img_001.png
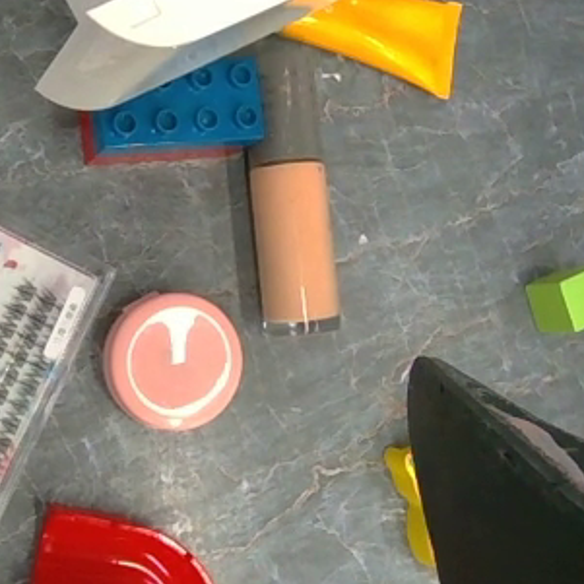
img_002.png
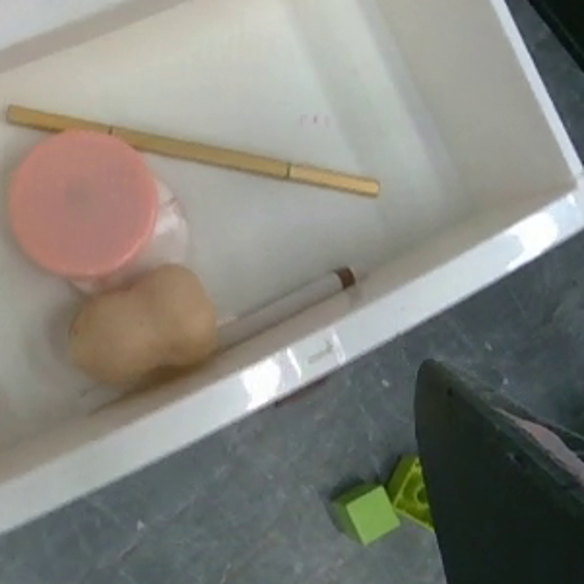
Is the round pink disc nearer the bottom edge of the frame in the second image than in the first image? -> No.
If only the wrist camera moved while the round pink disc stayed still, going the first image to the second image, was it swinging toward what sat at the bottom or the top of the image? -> The bottom.
